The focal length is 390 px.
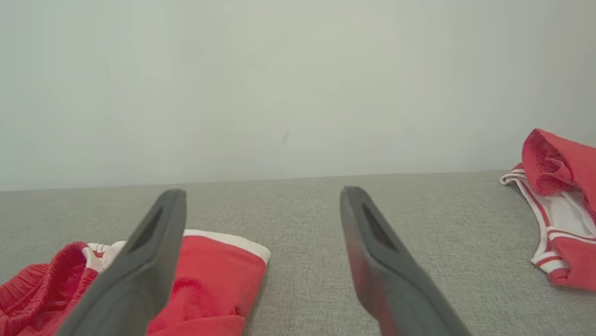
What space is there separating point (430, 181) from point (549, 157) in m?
0.11

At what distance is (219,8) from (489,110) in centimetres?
41.0

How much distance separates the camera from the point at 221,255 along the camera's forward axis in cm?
25.3

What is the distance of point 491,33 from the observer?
53.3cm

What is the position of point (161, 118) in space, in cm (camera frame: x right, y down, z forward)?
(-22.3, -8.0, 62.8)

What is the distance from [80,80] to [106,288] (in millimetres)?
650

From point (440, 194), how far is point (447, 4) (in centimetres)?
27.7

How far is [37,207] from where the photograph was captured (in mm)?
427

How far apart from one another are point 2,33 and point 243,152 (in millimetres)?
429

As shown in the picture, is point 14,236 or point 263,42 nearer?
point 14,236

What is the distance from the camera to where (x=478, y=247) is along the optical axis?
0.30m

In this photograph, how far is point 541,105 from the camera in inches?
22.09

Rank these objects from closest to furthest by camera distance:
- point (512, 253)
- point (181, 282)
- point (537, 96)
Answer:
point (181, 282)
point (512, 253)
point (537, 96)

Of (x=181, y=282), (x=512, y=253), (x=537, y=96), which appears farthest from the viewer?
(x=537, y=96)

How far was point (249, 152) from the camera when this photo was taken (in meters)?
0.64

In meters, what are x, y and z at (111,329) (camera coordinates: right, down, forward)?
(-0.033, 0.028, 0.065)

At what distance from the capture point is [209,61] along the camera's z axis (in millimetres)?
586

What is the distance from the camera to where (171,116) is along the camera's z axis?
2.052 ft

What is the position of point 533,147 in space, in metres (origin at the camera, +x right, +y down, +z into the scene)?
(0.232, -0.020, 0.395)

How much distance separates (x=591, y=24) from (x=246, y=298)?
55.6cm

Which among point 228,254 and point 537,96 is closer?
point 228,254

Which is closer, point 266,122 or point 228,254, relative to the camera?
point 228,254

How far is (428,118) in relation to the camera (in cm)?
58.6
